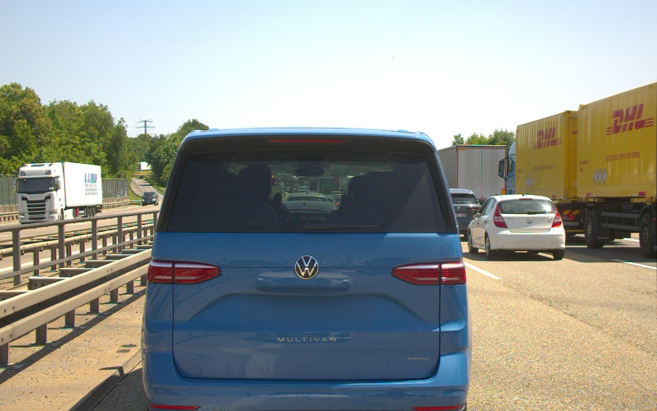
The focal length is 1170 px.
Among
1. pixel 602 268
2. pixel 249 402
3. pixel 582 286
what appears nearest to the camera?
pixel 249 402

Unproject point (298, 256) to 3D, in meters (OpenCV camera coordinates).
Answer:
(-0.15, 0.29, 6.23)

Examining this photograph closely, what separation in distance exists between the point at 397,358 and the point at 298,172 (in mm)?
1118

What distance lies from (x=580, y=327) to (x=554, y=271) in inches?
381

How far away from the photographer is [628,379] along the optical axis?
953 centimetres

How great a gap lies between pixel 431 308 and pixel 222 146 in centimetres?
140

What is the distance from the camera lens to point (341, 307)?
20.5ft

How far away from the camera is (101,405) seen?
8.13 meters

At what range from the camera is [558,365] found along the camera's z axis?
10.3 m

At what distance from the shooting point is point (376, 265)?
6224mm

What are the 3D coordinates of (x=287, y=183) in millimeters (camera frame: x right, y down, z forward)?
(-209, -98, 6299)

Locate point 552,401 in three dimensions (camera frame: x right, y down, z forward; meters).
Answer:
(1.64, 1.44, 8.52)

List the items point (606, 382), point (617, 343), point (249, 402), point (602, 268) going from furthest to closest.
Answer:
point (602, 268), point (617, 343), point (606, 382), point (249, 402)

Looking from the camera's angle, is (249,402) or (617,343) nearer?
(249,402)

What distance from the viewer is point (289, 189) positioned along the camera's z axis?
6.37 m

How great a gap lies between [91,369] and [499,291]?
9528 millimetres

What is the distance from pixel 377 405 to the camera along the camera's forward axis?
6163mm

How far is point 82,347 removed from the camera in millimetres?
10685

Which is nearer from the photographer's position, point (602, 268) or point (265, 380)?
point (265, 380)

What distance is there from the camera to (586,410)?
8.21 metres

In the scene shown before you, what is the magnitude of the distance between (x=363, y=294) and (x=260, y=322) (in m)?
0.57

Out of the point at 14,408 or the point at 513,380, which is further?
the point at 513,380

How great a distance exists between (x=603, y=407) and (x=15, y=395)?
414 centimetres
